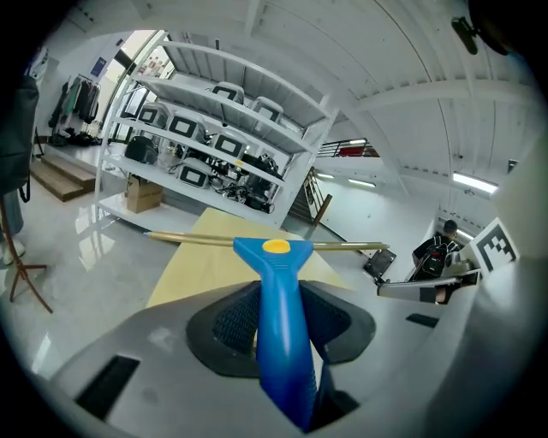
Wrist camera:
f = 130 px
Q1. Where in the image do you see the squeegee, and how far from the camera (in m)?
A1. x=281, y=283, 0.09 m

